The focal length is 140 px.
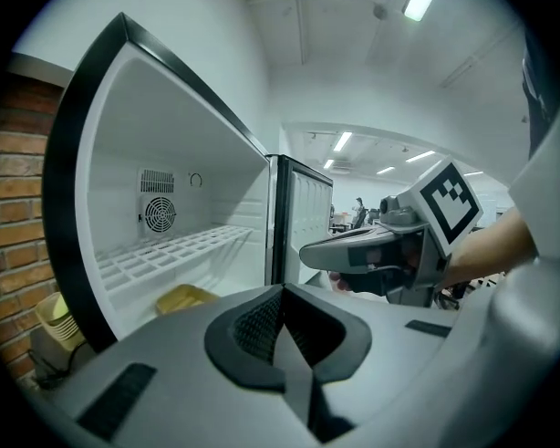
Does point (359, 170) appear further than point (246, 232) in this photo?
Yes

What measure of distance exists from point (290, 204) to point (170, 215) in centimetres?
33.7

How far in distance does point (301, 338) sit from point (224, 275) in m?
0.447

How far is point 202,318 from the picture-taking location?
0.058 metres

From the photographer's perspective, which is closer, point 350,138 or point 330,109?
point 330,109

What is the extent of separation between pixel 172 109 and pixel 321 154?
201.83 inches

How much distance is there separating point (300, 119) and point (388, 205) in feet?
6.232

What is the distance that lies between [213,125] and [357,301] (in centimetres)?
25.4

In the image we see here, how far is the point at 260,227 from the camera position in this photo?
413mm

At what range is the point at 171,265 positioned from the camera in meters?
0.147

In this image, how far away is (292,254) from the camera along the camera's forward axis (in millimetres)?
439

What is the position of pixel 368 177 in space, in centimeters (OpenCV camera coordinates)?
(335.6, -172.8, 450.0)

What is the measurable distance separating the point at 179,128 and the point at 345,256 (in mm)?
273

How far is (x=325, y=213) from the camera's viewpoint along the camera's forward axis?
2.174 feet

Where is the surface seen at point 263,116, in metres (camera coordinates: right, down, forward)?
(-0.210, -1.348, 1.439)

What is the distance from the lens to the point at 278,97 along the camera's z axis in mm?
1468

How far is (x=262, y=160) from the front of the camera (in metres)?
0.345

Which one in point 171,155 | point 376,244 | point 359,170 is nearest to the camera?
point 376,244

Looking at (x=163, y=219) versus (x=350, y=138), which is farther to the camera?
(x=350, y=138)

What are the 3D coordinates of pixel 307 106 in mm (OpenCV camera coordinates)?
(372, -1549, 1448)

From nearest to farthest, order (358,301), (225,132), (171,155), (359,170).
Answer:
(358,301) → (225,132) → (171,155) → (359,170)

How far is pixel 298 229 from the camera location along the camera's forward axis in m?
0.490

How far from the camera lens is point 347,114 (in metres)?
1.386
